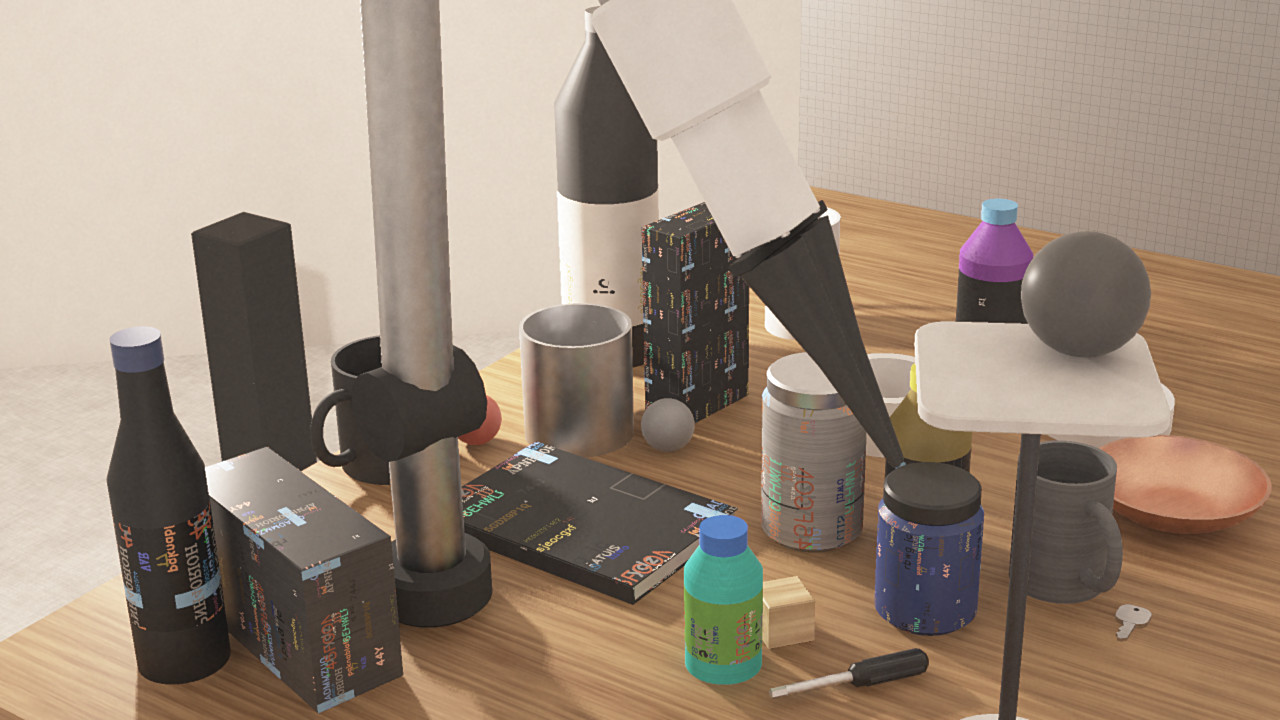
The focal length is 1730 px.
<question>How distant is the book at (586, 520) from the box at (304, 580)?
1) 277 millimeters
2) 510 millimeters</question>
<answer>1</answer>
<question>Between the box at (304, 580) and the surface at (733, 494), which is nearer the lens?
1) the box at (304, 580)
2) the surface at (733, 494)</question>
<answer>1</answer>
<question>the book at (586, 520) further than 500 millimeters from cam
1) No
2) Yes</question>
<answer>2</answer>
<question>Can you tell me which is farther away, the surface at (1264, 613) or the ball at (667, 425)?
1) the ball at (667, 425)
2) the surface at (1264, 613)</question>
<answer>1</answer>
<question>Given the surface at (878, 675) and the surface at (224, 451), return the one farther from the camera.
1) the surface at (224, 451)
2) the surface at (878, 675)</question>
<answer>1</answer>
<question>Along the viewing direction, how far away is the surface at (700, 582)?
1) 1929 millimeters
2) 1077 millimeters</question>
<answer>2</answer>
